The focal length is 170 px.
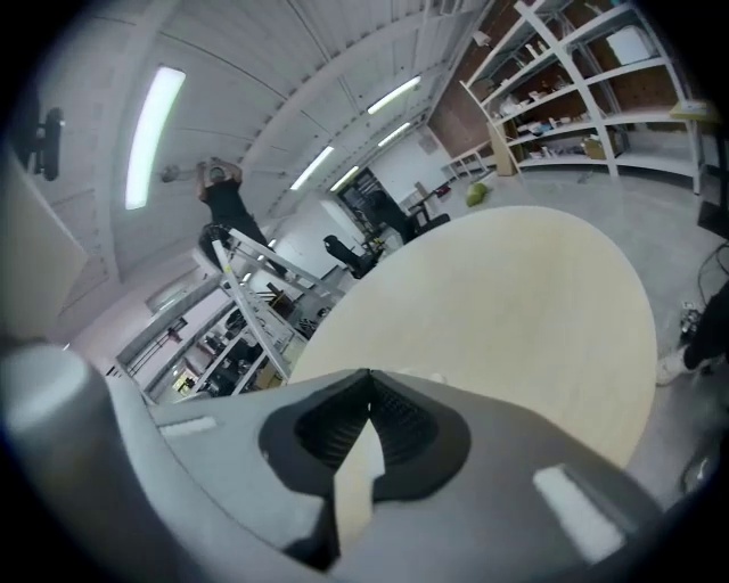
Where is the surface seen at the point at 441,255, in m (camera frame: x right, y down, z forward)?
(0.218, -0.096, 0.499)

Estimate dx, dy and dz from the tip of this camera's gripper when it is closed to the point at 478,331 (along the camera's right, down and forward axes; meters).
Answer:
(0.173, 0.015, 0.126)

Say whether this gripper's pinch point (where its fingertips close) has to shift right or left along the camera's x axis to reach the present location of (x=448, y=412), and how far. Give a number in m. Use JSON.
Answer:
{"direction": "right", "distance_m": 0.045}

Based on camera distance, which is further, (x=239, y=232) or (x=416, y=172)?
(x=416, y=172)

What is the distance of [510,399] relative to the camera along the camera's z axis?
0.135 m

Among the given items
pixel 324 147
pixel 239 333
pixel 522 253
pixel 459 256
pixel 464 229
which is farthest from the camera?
pixel 324 147

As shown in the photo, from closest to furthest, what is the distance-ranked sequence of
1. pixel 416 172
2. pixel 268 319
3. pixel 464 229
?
pixel 464 229
pixel 268 319
pixel 416 172

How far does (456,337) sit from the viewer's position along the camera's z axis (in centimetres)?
25.7

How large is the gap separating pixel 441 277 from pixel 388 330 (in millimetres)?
187

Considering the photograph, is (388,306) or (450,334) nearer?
(450,334)

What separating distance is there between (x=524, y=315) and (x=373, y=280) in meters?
0.591

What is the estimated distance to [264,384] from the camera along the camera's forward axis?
165.7cm

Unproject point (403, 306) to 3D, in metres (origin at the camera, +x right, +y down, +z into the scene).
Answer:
(0.088, 0.051, 0.436)

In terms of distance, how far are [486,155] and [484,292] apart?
15.618 feet

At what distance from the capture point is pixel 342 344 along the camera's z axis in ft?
1.649

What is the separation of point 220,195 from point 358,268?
5.752 ft

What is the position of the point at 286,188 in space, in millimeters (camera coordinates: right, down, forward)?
(-1906, -2264, 3416)

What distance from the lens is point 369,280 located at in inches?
30.47

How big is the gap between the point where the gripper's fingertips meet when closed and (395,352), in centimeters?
24.4

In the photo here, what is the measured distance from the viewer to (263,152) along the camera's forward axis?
1739 millimetres

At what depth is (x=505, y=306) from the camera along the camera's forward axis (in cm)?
22.6

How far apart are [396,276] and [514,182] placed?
3.117m

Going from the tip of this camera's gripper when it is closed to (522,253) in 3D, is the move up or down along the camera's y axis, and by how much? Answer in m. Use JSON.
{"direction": "up", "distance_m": 0.118}

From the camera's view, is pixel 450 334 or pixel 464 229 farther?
pixel 464 229

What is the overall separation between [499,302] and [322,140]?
3.945 m

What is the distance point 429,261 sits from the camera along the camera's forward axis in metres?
0.522

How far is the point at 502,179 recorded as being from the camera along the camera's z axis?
94.16 inches
